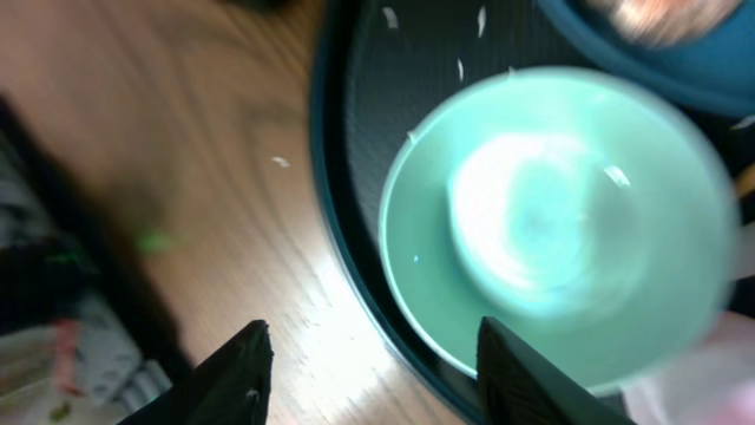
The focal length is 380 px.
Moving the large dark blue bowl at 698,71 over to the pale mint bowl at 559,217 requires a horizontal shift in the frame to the left.
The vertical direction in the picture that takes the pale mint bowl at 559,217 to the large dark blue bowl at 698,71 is up.
